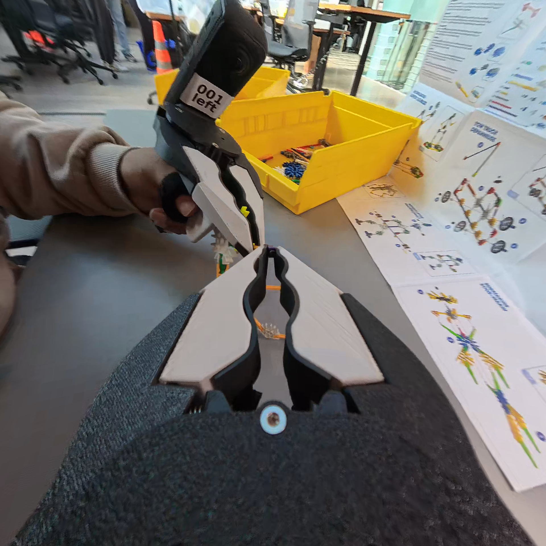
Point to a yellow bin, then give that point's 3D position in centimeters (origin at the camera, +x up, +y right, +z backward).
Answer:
(325,165), at (14.5, 7.1, -31.0)

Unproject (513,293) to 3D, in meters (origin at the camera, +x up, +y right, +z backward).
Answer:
(-0.025, 0.297, -0.283)

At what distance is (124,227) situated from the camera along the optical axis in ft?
1.017

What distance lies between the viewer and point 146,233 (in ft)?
1.008

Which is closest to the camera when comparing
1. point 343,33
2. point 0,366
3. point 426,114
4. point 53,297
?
point 0,366

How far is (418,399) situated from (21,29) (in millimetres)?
5075

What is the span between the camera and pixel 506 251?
298 mm

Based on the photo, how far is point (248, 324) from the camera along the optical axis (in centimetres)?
8.2

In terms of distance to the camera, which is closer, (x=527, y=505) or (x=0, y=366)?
(x=527, y=505)

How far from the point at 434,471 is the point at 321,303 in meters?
0.055

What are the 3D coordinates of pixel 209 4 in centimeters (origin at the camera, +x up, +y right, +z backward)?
(230.4, -54.6, -196.9)

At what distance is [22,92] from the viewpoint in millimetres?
2575

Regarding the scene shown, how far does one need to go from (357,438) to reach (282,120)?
0.530 m

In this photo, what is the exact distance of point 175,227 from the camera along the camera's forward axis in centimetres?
23.0

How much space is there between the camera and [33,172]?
24.6 cm

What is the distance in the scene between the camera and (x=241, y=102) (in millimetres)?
384

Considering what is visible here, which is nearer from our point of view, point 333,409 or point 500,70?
point 333,409

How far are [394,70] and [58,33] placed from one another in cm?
525.7
